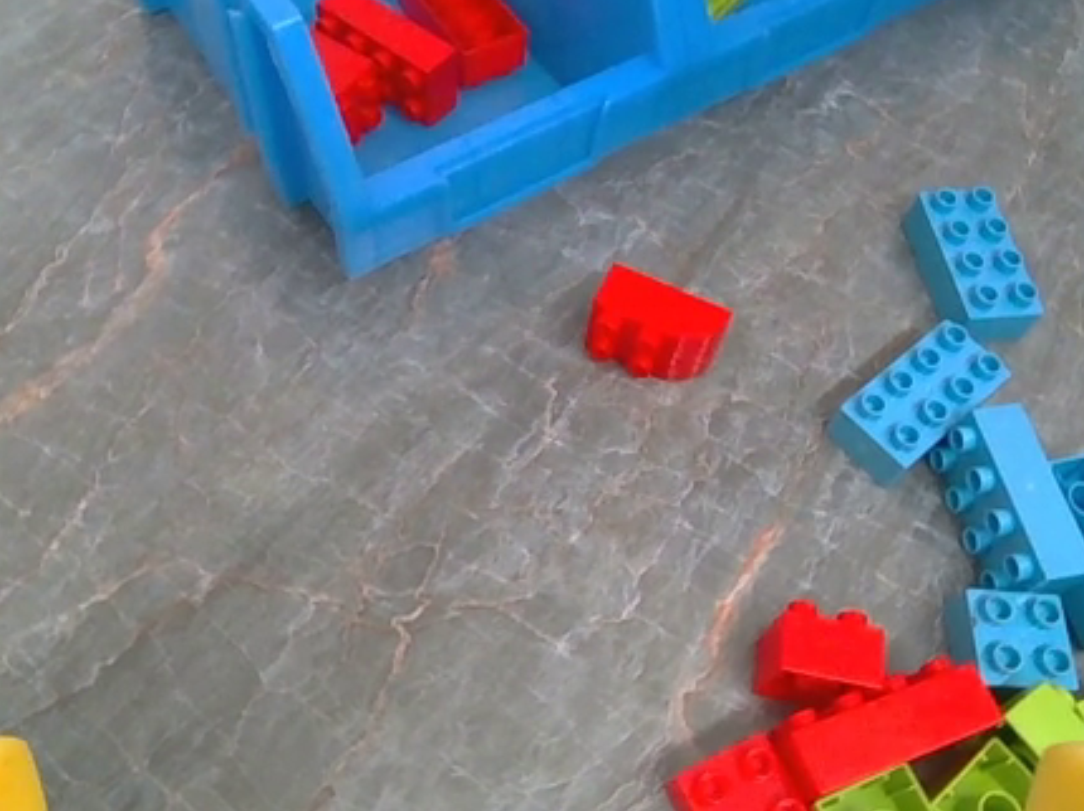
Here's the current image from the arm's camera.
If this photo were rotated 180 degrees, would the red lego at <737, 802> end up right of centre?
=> no
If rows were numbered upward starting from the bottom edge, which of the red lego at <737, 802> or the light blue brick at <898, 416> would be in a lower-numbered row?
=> the red lego
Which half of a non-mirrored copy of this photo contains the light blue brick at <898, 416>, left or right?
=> right
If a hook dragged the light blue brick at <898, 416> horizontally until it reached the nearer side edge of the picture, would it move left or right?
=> right
